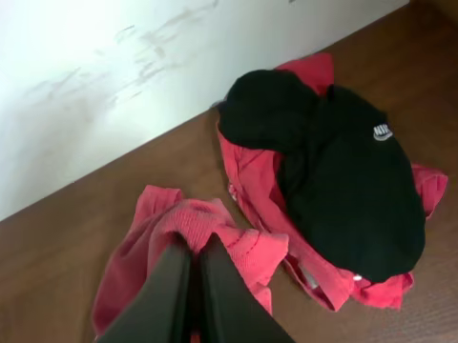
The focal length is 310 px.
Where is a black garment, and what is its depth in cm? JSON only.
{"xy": [345, 181], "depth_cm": 36.7}
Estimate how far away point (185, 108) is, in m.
0.518
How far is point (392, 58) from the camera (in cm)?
48.3
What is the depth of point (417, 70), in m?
0.464
